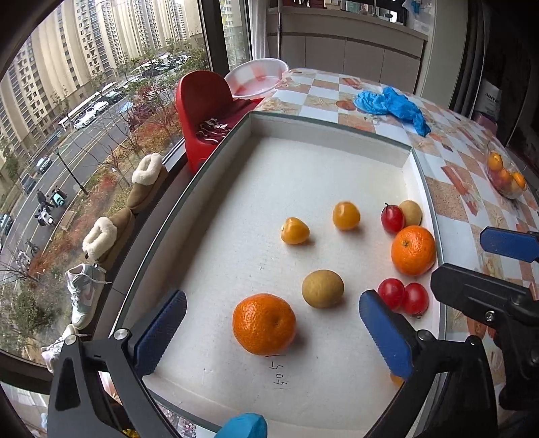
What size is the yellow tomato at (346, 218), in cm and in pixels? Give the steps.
Real size ≈ 2.4 cm
Edges: (346, 201), (346, 231)
Apparent size = 231 - 201 = 30 px
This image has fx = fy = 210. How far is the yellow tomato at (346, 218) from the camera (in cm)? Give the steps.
Distance = focal length * real size / apparent size = 210 * 2.4 / 30 = 16.8 cm
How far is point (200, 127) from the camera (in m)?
0.738
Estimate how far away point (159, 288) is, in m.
0.139
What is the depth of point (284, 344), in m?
0.101
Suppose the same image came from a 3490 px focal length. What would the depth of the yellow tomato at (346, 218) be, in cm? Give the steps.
Distance = focal length * real size / apparent size = 3490 * 2.4 / 30 = 279.2 cm
